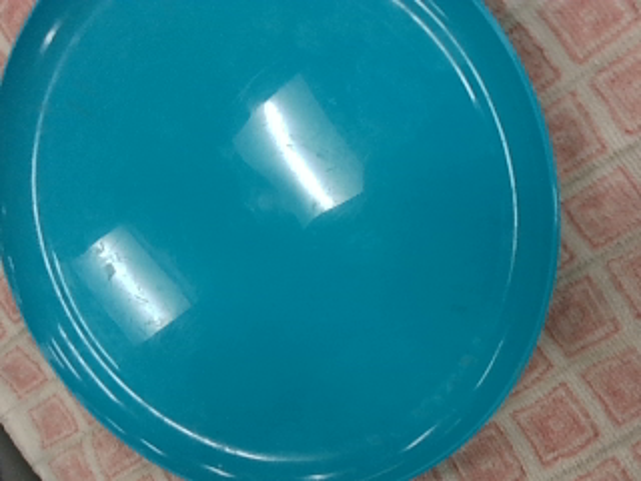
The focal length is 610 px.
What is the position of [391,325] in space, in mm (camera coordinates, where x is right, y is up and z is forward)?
(17, -24, 173)

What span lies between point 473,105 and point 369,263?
0.051 meters

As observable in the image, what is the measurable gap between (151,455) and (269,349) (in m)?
0.057

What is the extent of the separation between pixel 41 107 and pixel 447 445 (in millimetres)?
161

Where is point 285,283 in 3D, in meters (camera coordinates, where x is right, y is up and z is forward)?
(-0.014, -0.013, 0.182)

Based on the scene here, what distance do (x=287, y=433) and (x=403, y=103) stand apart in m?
0.105

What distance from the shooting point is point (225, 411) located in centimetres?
19.5

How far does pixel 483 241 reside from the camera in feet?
0.524

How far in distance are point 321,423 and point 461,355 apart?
49 mm

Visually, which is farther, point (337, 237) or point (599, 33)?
point (337, 237)

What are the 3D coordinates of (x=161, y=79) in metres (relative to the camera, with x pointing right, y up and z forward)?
(-0.050, 0.048, 0.183)

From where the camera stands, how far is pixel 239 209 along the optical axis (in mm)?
183

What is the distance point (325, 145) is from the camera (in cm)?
17.1

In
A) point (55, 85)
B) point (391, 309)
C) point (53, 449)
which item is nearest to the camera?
point (391, 309)

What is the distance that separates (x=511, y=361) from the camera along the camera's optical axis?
0.521 feet

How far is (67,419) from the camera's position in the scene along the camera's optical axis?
22.6 centimetres

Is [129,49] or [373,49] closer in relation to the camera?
[373,49]

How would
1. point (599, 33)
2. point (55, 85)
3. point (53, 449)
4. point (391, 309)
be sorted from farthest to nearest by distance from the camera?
point (53, 449), point (55, 85), point (391, 309), point (599, 33)

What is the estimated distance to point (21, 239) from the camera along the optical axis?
0.678 feet

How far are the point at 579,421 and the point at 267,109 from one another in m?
0.121

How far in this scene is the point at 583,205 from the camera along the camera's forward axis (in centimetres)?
15.6

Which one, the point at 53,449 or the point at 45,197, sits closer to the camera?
the point at 45,197

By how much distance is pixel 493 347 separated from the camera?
0.531 feet
